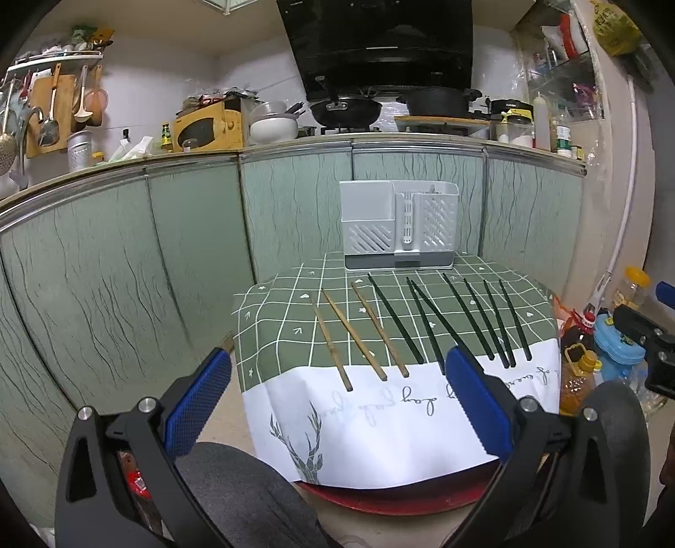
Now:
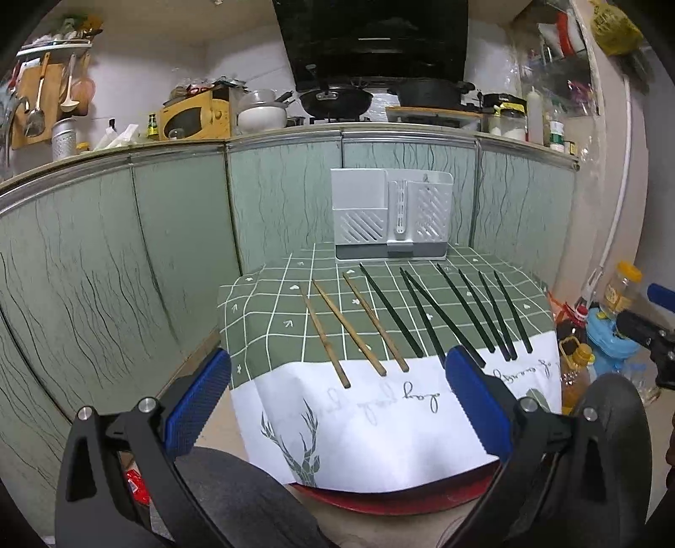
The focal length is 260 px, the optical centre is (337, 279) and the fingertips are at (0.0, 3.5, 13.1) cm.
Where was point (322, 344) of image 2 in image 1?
[328, 350]
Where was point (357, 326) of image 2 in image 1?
[362, 333]
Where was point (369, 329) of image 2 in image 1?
[373, 337]
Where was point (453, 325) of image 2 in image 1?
[454, 333]
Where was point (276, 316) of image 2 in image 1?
[287, 323]
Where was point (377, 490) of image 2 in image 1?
[377, 486]
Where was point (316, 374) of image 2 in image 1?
[322, 378]
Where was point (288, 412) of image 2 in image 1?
[295, 414]
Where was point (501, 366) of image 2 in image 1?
[499, 372]
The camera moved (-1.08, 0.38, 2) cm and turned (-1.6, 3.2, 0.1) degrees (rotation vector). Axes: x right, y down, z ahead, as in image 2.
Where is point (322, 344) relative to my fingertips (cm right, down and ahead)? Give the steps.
In image 1: (328, 350)
Lens distortion: small
With the camera's turn undone = (328, 350) rotated by (1.6, -3.2, -0.1) degrees = (314, 343)
Parallax in x = 314 - 322 = -8 px, too small to triangulate
Estimated depth ≈ 30.8 cm
Right of the camera ≈ -1.9 cm
Down from the camera ≈ 7.8 cm
Offset = (right, down, depth) - fingertips = (-1.9, 7.8, 30.8) - (0.0, 3.5, 13.1) = (-1.9, 4.3, 17.7) cm
Between the fingers? no
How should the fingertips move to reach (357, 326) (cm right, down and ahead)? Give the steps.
In image 1: (362, 333)
Lens distortion: too large to triangulate
Estimated depth ≈ 33.7 cm
Right of the camera = (x - centre x) × depth / focal length = (357 - 337) × 33.7 / 260 = 2.6 cm
Down from the camera = (y - centre y) × depth / focal length = (326 - 279) × 33.7 / 260 = 6.1 cm
Offset = (right, down, depth) - fingertips = (2.6, 6.1, 33.7) - (0.0, 3.5, 13.1) = (2.6, 2.6, 20.6) cm
Between the fingers? no
